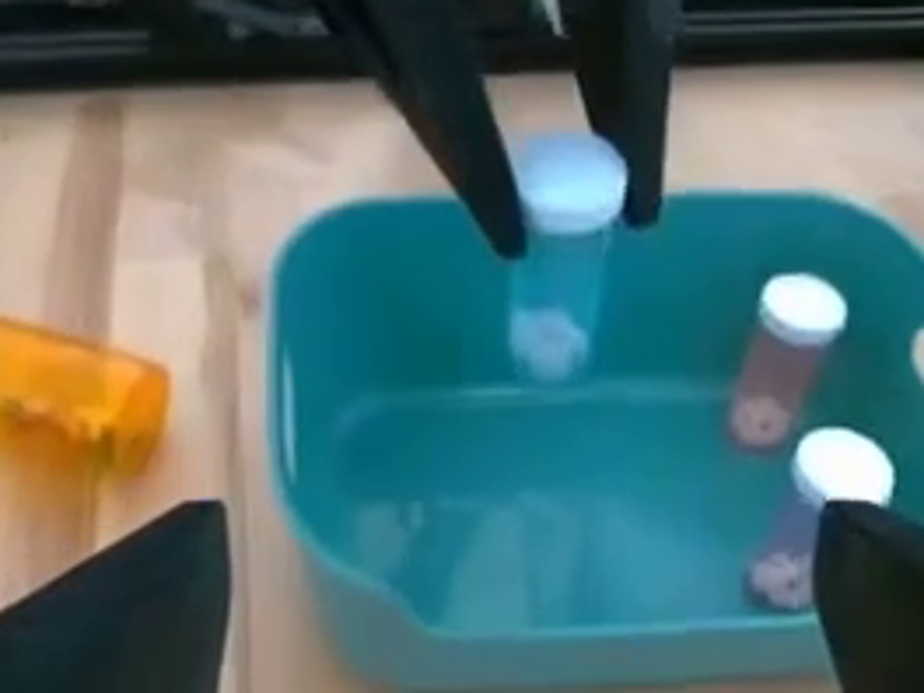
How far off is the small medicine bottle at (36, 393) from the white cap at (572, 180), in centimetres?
19.9 centimetres
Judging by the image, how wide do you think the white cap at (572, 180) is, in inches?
0.9 inches
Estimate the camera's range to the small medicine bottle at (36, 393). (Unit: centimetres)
35.6 centimetres
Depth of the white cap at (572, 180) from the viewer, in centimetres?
23.7 centimetres
